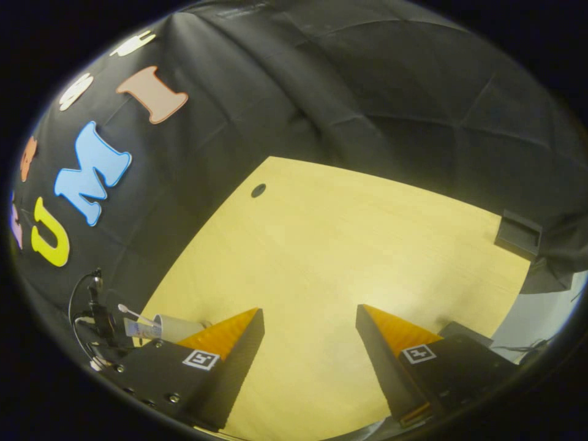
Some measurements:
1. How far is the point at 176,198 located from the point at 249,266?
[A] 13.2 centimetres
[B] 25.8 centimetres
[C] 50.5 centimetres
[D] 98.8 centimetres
C
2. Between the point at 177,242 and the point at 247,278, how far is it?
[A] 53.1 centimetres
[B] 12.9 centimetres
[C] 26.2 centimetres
A
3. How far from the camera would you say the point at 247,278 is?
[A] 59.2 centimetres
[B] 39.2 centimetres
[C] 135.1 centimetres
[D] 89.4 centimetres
B
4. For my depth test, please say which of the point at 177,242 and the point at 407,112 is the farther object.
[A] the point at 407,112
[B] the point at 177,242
B
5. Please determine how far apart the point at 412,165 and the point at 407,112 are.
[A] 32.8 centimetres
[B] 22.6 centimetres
B
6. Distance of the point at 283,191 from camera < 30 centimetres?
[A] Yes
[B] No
B
